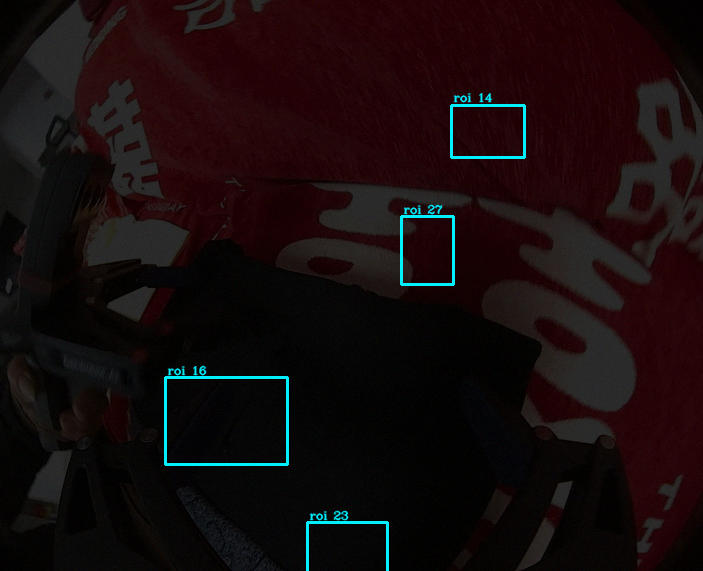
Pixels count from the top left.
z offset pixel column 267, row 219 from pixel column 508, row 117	19.3 centimetres
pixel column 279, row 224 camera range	30.3 centimetres
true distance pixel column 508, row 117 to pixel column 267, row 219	28.2 centimetres
